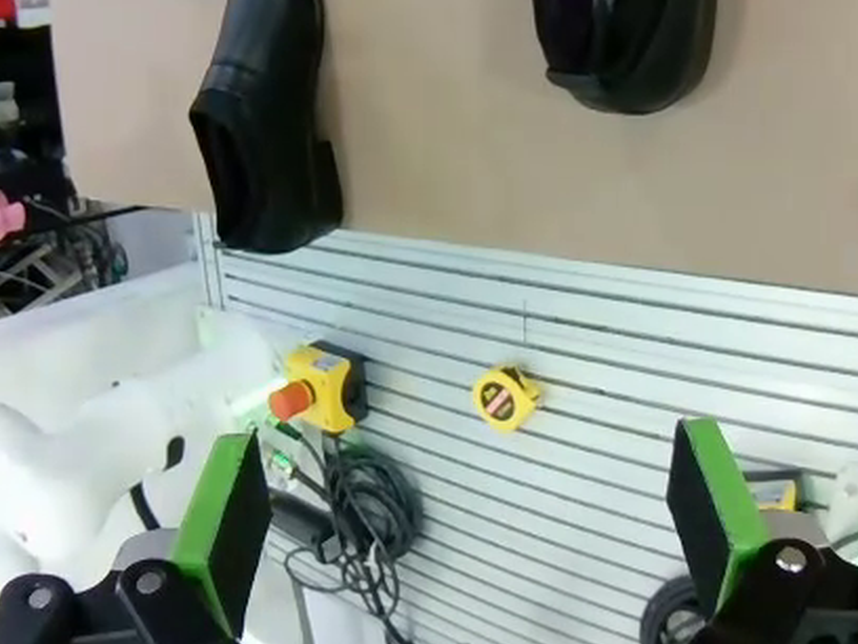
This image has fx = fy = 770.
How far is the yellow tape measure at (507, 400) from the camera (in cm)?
71.8
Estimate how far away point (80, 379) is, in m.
1.77
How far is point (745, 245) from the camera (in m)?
0.41
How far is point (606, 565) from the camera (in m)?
0.69
